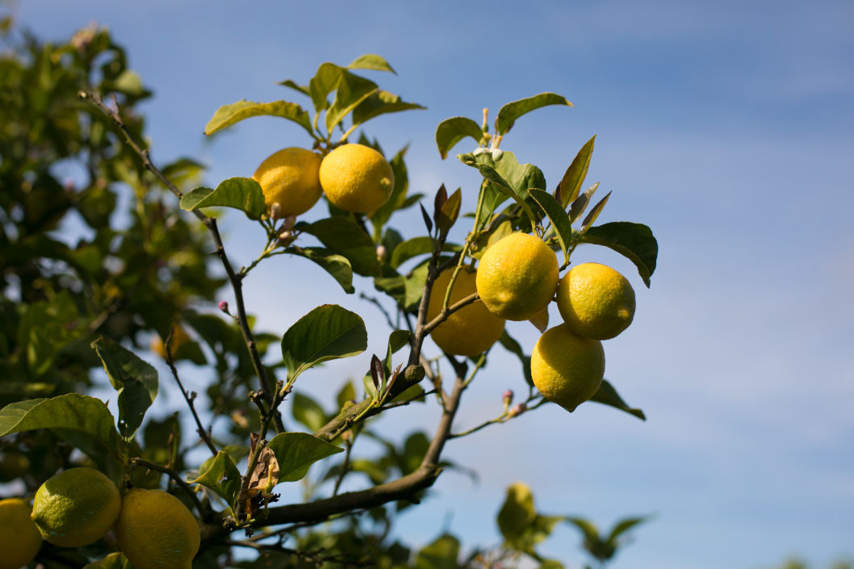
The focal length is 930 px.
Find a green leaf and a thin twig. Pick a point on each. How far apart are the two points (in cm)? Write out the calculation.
Green leaf: at (257, 110), depth ≈ 81.6 cm
Thin twig: at (186, 395), depth ≈ 77.3 cm
Gap in the image plane ≈ 24.9 cm
Depth gap = 81.6 - 77.3 = 4.3 cm
Straight-line distance = √(gap in the image plane² + depth gap²) = √(24.9² + 4.3²) = 25.3 cm
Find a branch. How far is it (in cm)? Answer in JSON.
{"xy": [216, 242], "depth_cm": 77.4}
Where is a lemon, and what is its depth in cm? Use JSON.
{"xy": [76, 507], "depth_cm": 64.5}
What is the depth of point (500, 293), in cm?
65.1
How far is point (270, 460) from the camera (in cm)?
67.3
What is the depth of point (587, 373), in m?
0.672
